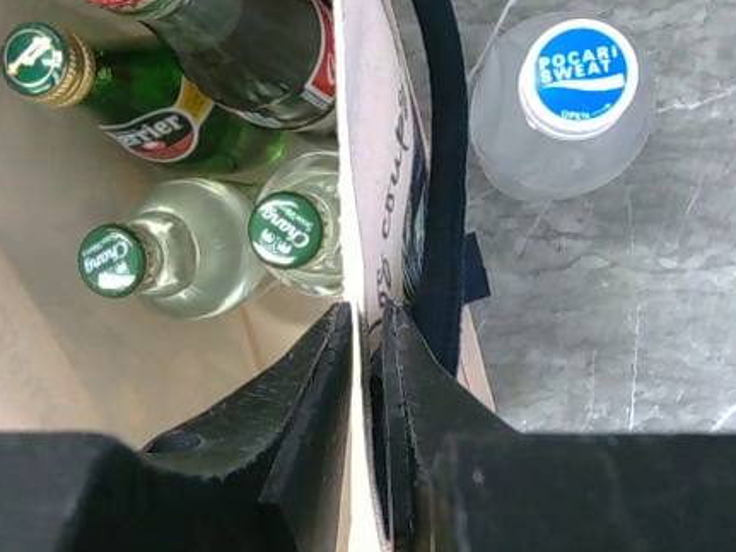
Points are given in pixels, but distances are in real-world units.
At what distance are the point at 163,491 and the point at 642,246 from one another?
366 millimetres

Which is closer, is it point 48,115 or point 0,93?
point 0,93

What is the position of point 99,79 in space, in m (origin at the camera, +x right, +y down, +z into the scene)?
(-0.097, -0.071, 0.241)

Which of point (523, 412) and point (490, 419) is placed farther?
point (523, 412)

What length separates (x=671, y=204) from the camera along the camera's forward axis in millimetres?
365

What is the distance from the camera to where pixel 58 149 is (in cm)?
32.1

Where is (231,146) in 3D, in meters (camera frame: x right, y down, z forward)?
(-0.068, -0.065, 0.333)

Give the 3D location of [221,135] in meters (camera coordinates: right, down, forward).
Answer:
(-0.070, -0.067, 0.319)

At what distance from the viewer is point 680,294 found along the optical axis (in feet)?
1.21

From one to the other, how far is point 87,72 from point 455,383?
0.636ft

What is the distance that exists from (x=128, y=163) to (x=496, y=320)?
0.22m

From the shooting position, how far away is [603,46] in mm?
171

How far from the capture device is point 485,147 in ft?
0.77

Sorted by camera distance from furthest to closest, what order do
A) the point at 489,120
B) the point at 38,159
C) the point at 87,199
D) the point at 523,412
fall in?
the point at 523,412 → the point at 87,199 → the point at 38,159 → the point at 489,120

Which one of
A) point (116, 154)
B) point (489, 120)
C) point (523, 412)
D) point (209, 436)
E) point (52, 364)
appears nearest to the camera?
point (209, 436)

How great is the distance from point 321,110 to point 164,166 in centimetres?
8.8

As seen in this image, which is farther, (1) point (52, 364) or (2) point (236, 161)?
(2) point (236, 161)

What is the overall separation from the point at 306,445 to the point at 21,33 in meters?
0.20

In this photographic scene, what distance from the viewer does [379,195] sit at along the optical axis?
0.497ft

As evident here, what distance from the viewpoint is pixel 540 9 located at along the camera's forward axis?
36.6 cm

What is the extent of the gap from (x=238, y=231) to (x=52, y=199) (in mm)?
91

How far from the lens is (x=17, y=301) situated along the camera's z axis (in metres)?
0.27

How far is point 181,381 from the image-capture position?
0.35m
